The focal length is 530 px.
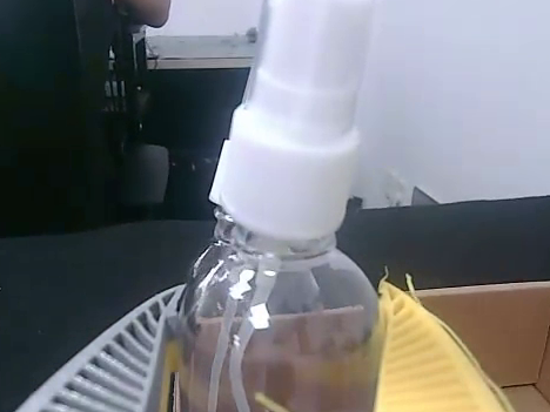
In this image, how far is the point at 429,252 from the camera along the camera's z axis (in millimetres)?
377

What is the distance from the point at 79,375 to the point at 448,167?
119.8cm

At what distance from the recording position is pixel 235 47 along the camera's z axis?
154.2cm

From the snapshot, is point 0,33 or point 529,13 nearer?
point 0,33

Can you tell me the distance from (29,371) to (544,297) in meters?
0.236

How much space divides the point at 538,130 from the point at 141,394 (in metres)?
1.004

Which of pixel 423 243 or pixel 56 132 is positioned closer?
pixel 423 243

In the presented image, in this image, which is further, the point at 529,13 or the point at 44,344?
the point at 529,13

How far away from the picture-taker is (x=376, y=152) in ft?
4.964

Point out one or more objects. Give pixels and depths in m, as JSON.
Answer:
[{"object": "capped bottle", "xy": [274, 356], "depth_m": 0.102}]

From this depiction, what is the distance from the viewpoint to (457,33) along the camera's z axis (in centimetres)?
115.1

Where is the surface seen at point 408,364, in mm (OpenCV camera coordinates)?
(25, 30, 101)

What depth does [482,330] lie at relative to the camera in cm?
22.2

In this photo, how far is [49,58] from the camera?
0.489m

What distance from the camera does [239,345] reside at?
0.103m

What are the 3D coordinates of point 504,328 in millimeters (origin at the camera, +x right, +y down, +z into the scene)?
(92, 49, 220)

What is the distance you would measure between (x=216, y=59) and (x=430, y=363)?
1.431 m

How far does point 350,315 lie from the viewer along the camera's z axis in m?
0.107
